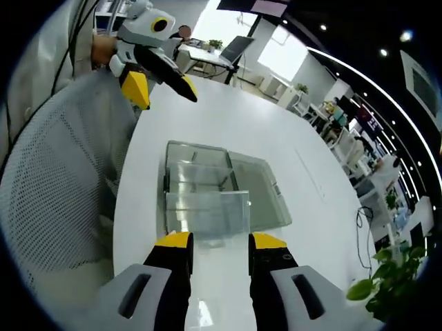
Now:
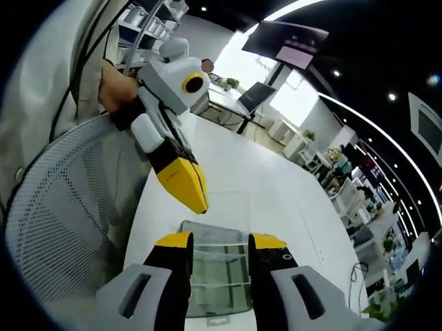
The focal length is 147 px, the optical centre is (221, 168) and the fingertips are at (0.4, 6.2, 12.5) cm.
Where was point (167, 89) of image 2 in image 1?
[139, 36]
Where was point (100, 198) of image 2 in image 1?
[94, 137]
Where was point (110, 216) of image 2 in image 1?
[104, 154]
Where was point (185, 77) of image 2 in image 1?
[151, 22]
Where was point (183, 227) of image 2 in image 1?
[168, 151]
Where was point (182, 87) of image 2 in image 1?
[151, 29]
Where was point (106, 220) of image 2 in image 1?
[101, 158]
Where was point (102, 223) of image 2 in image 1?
[97, 160]
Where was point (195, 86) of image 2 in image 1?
[161, 26]
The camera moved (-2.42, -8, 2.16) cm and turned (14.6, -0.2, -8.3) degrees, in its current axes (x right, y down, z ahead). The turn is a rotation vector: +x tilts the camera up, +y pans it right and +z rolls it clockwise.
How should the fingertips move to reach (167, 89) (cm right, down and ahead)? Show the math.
Same point in image 1: (139, 36)
Lens distortion: too large to triangulate
Estimated depth ≈ 13.1 cm
Right of the camera ≈ -5.7 cm
Down from the camera ≈ -8.4 cm
From the fingertips = (right, down, depth) − fingertips = (-5.7, -8.4, 13.1) − (0.4, 6.2, 12.5) = (-6.1, -14.6, 0.6) cm
Between the fingers? no
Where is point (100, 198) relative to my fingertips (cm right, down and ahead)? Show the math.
Same point in image 1: (94, 137)
Lens distortion: too large to triangulate
Estimated depth ≈ 17.1 cm
Right of the camera ≈ -19.3 cm
Down from the camera ≈ 4.7 cm
From the fingertips = (right, down, depth) − fingertips = (-19.3, 4.7, 17.1) − (0.4, 6.2, 12.5) = (-19.7, -1.5, 4.6) cm
Between the fingers? no
